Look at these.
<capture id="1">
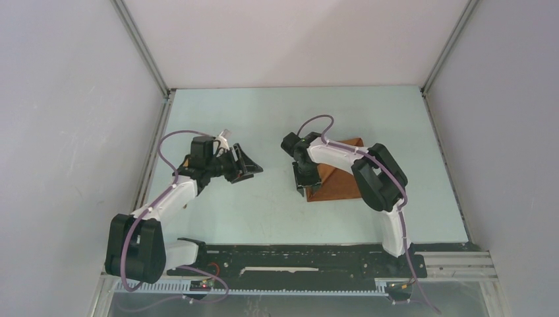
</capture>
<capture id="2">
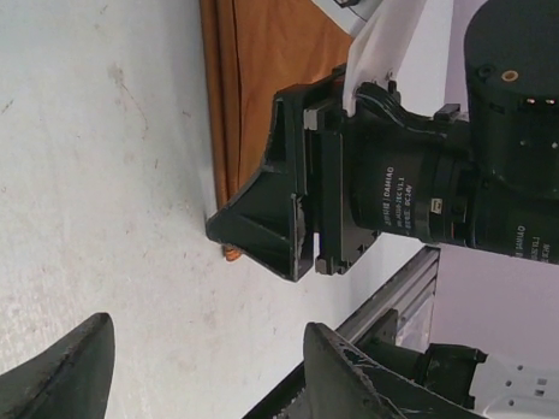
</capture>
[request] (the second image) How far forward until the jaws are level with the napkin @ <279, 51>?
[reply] about 264 millimeters
